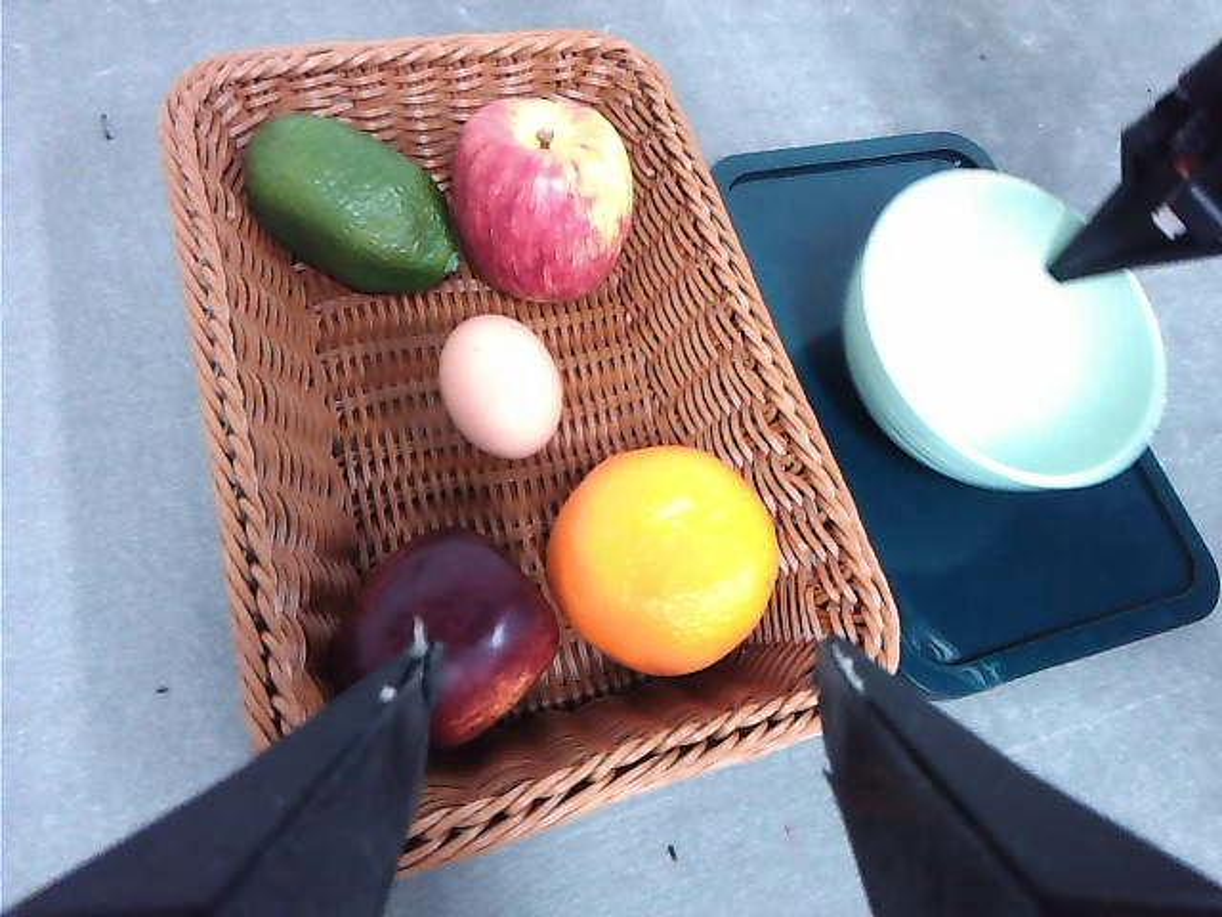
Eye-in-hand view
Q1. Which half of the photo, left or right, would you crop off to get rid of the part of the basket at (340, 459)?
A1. left

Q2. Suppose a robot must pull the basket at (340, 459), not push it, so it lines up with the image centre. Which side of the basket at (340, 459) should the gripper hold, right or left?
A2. right

